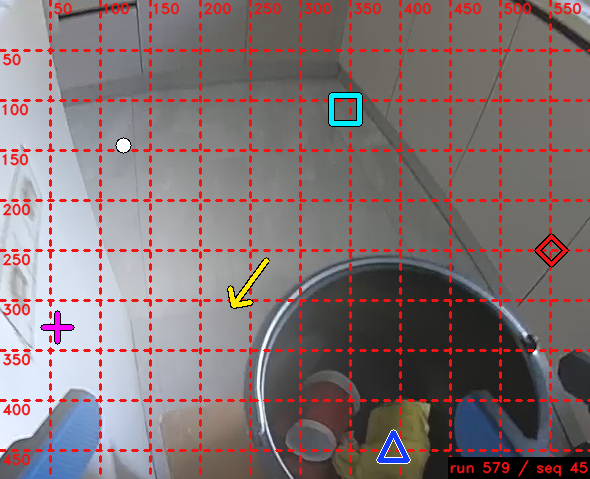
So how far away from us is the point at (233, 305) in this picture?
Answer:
42.5 inches
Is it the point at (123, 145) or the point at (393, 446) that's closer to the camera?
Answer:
the point at (393, 446)
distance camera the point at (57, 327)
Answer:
15.1 inches
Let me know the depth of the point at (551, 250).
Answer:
36.7 inches
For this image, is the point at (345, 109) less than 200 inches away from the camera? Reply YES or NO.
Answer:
YES
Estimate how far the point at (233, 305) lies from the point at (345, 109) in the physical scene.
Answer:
40.8 inches
